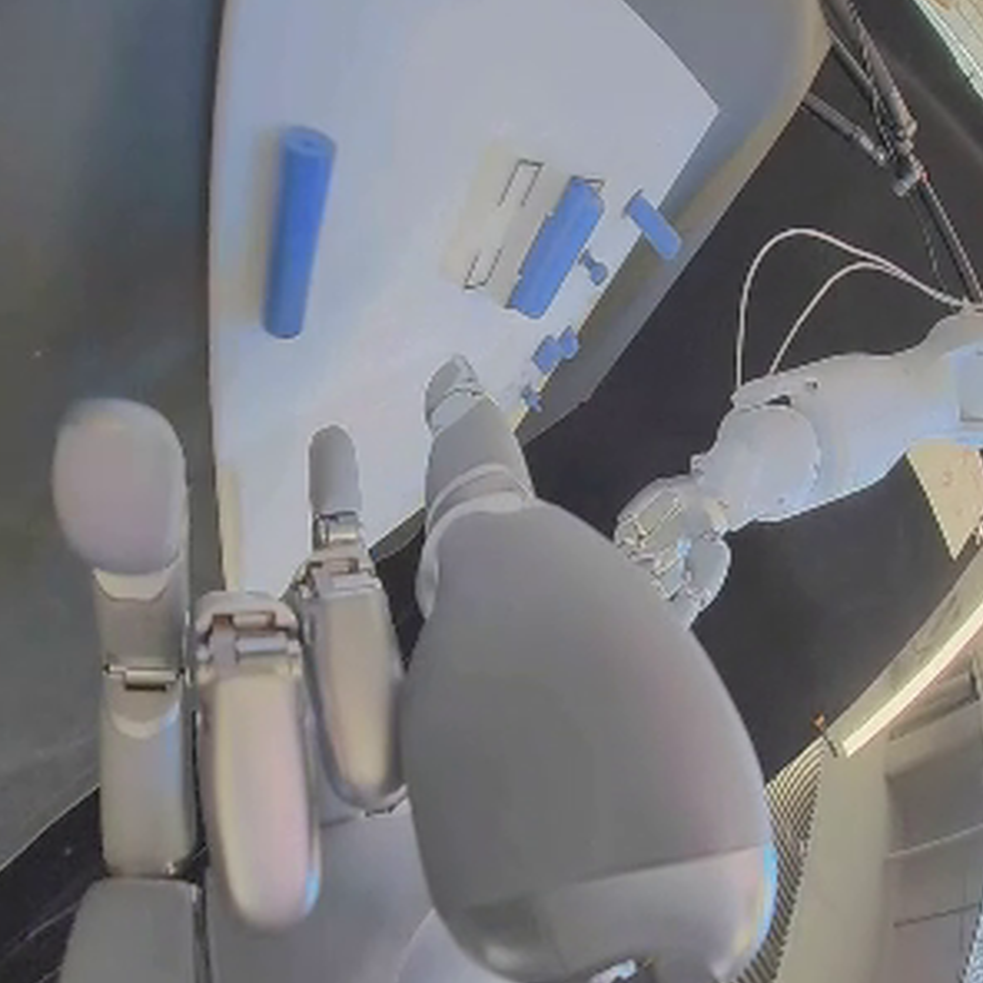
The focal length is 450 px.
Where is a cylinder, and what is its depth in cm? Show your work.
Location: (293, 230)
Endpoints: (289, 338), (307, 126)
Size in the image = sqrt((307 - 289)^2 + (338 - 126)^2) = 213 px
Actual size: about 4.9 cm
Depth = focal length * actual size / size in the image = 450 * 4.9 / 213 = 10.4 cm
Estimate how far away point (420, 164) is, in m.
0.13
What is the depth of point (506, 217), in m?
0.17
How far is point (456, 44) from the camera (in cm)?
10.0
